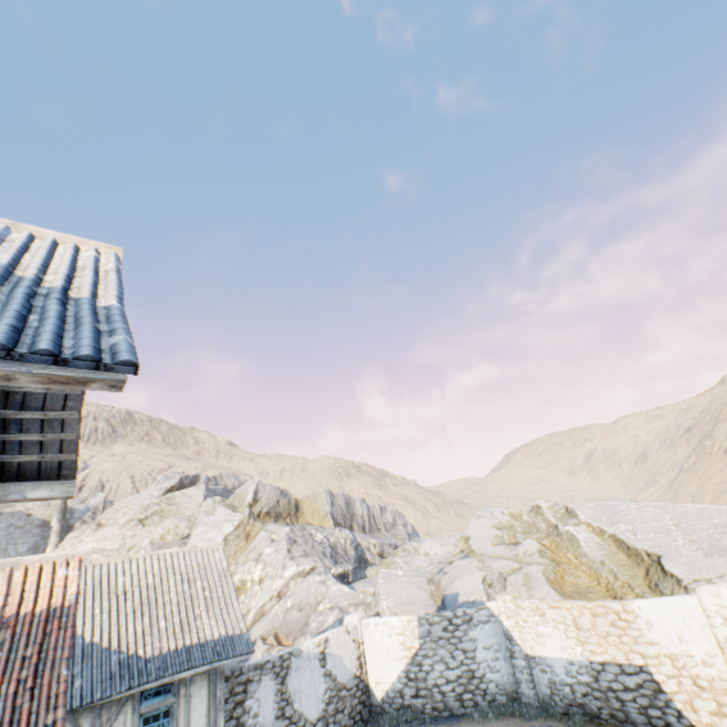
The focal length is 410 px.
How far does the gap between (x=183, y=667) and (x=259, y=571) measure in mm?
16009

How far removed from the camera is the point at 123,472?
7405 centimetres

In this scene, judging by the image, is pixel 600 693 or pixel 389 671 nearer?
pixel 600 693

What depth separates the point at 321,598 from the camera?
71.0 feet

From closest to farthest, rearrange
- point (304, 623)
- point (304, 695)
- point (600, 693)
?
point (600, 693)
point (304, 695)
point (304, 623)

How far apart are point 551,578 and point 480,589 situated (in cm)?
349

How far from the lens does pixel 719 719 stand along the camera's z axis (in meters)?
9.93

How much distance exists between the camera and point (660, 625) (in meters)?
11.0

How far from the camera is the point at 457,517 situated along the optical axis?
7691cm

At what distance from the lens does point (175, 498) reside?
42675mm

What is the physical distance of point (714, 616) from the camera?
33.0 ft

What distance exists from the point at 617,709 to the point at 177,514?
3794 cm

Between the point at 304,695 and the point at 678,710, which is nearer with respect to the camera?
the point at 678,710

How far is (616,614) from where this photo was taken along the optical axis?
11.9 meters

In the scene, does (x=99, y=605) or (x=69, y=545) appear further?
(x=69, y=545)

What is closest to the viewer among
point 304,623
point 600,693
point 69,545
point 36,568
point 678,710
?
point 36,568

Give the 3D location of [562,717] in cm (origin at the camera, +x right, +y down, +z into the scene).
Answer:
(601, 1065, 1266)

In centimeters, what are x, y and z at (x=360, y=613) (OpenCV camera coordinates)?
(-7, 973, 1636)

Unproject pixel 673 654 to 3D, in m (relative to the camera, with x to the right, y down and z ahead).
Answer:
(8.05, 7.52, 10.75)

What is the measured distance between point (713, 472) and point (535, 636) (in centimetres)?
7031

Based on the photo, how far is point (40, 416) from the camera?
612cm

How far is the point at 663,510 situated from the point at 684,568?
4035mm

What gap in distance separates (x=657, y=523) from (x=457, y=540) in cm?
1270
